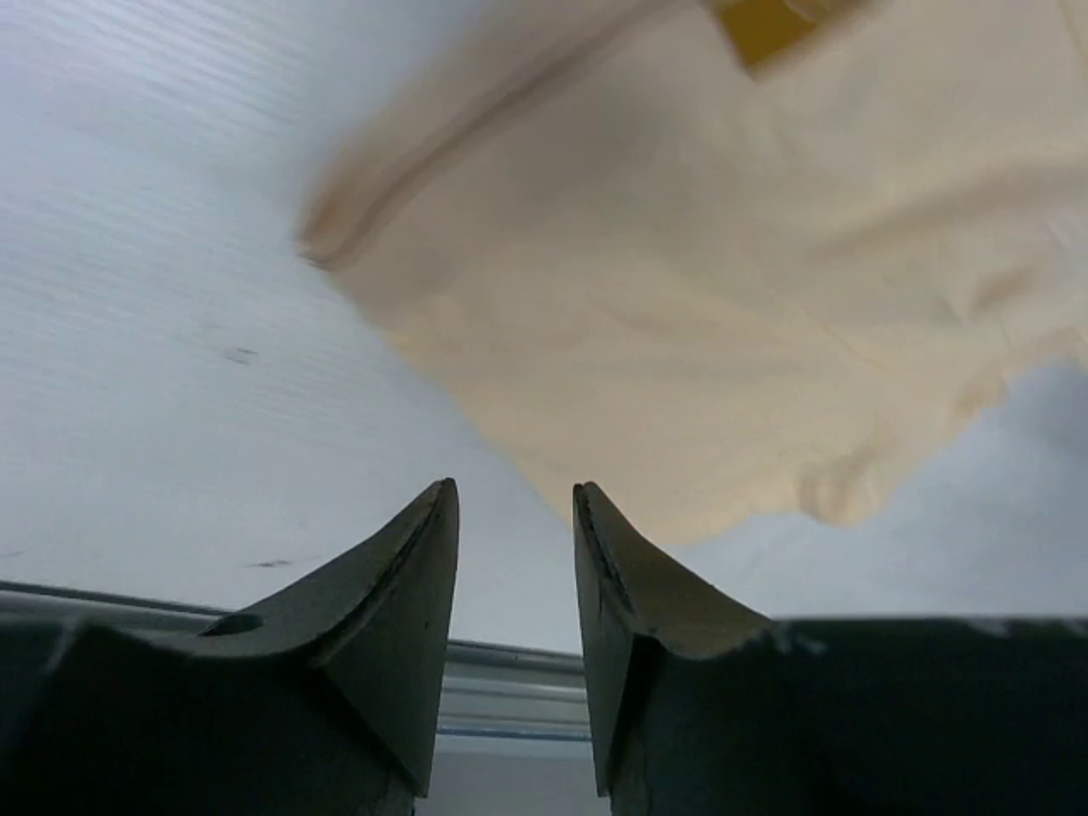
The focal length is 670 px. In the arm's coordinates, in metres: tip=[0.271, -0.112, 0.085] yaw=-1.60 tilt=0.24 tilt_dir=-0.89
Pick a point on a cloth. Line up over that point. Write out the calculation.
Cloth: at (714, 306)
Going straight down, the gripper lands at: (483, 316)
Error right in the picture ≈ 0.074 m
Error up in the picture ≈ -0.005 m
Picture right, in the arm's axes = (cos(yaw), sin(yaw)) = (cos(-1.60), sin(-1.60)) = (-0.029, -1.000)
Picture up, in the arm's axes = (-sin(yaw), cos(yaw)) = (1.000, -0.029)
Move = error right × picture right + error up × picture up = 0.074 × (-0.029, -1.000) + (-0.005) × (1.000, -0.029) = (-0.007, -0.074) m
Goal = tip + move = (0.271, -0.112) + (-0.007, -0.074) = (0.264, -0.186) m
Length of the move = √((-0.007)² + (-0.074)²) = 0.074 m
Lined up already (within 0.02 m)? 0.074 ≥ 0.02, so no
